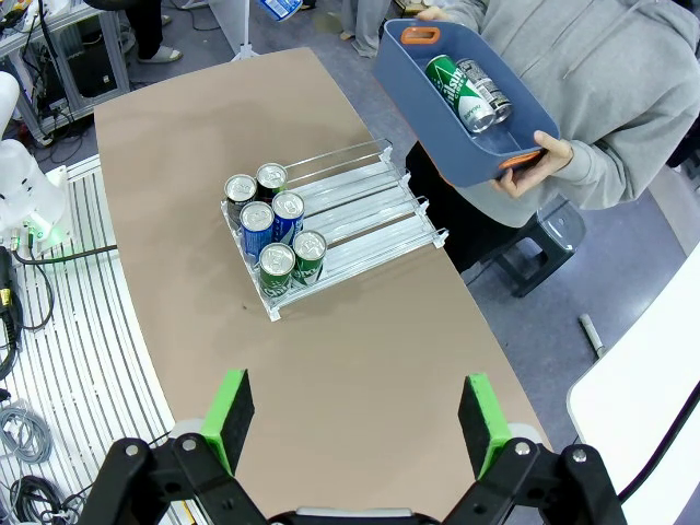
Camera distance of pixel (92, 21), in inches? The camera is 61.1 in from pixel (92, 21).
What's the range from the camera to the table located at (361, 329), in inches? It's roughly 27.2 in from the lens.
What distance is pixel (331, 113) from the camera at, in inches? Estimated at 34.4 in.
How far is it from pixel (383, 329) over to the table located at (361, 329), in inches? ~1.6 in
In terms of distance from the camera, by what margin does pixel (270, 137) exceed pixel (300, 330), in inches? By about 5.7 in.
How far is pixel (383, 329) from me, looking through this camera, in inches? About 27.5 in.
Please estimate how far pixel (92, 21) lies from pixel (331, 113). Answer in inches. About 73.8 in.
